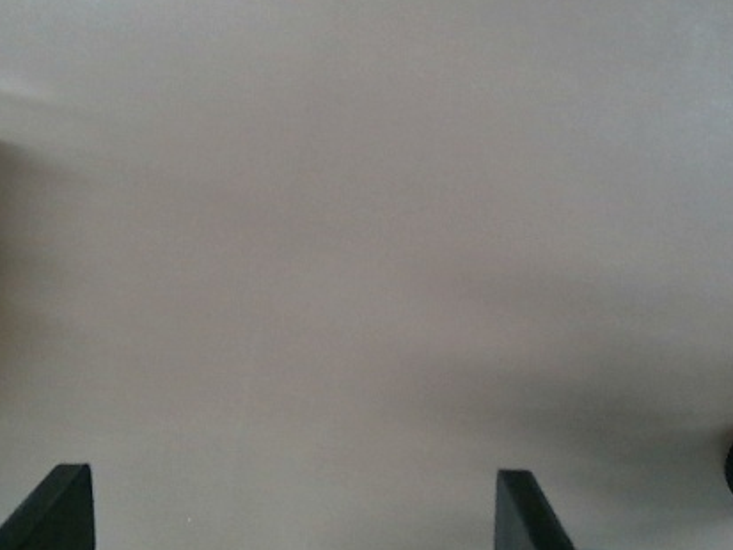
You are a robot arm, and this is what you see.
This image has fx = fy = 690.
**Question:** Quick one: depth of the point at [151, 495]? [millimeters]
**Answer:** From the viewpoint of this photo, the point at [151, 495] is 644 millimeters away.

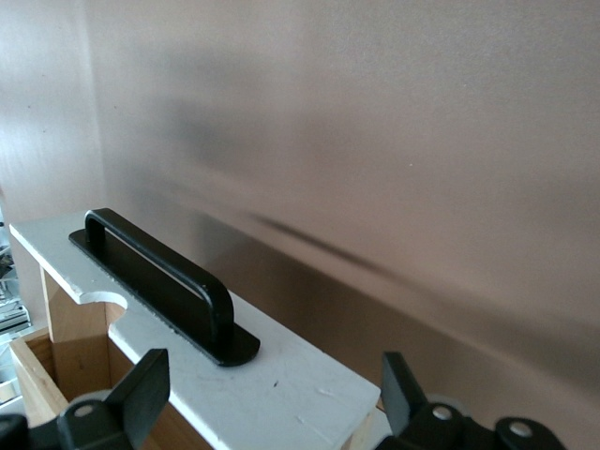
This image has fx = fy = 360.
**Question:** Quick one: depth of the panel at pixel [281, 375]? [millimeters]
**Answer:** From the viewpoint of this photo, the panel at pixel [281, 375] is 196 millimeters away.

